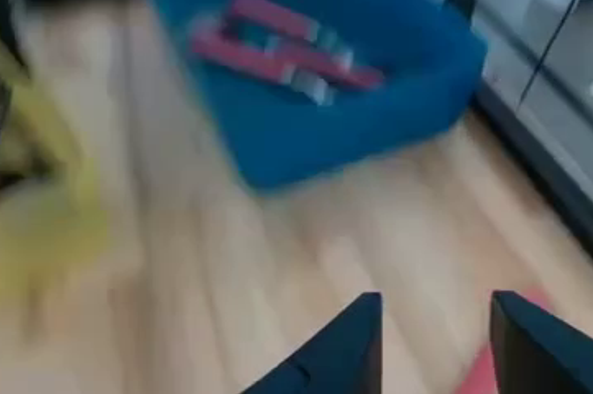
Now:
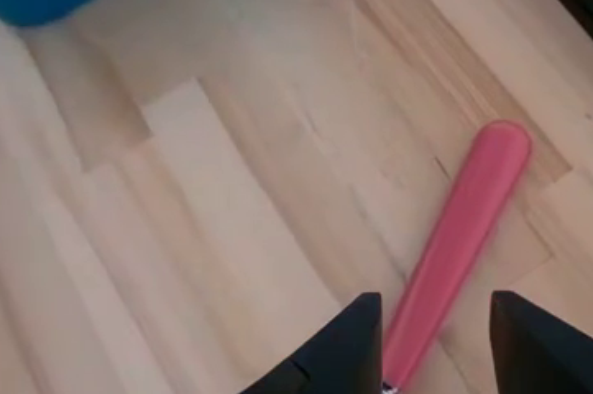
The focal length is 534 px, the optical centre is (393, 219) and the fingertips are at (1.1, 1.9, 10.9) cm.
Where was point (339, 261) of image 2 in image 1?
[430, 360]
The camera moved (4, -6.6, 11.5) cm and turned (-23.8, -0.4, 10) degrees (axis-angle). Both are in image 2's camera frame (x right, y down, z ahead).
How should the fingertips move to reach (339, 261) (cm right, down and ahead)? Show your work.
Same point in image 1: (430, 360)
Lens distortion: small
Without the rotation = (430, 360) rotated by (23.8, 0.4, -10) degrees = (437, 127)
Disparity in y = 127 - 261 = -134 px
Pixels from centre = 127 - 219 = -92 px
Depth = (focal length * move down - pixels from centre * move ahead) / disparity = (534 * (-6.6) - (-92) * 11.5) / (-134) = (-3524.4 - (-1058)) / (-134) = -2466.4 / (-134) = 18.4 cm
Right of the camera = (x - centre x) * depth / focal length = (339 - 393) * 18.4 / 534 = -1.9 cm
Down from the camera = (y - centre y) * depth / focal length = (261 - 219) * 18.4 / 534 = 1.4 cm
From the fingertips = (right, down, depth) - fingertips = (-1.9, 1.4, 18.4) - (1.1, 1.9, 10.9) = (-3.0, -0.5, 7.5) cm
Is that point where the fingertips would close? no
